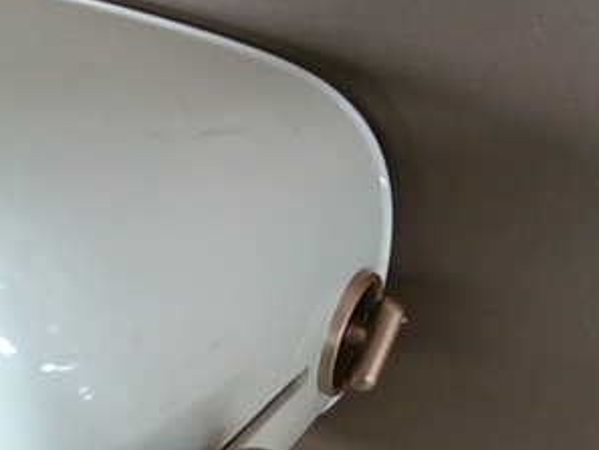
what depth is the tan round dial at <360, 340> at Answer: 228 mm
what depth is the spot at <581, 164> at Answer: 233 mm
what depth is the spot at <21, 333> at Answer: 128 mm
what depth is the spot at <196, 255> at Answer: 157 mm
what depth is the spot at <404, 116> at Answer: 253 mm
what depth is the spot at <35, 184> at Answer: 143 mm
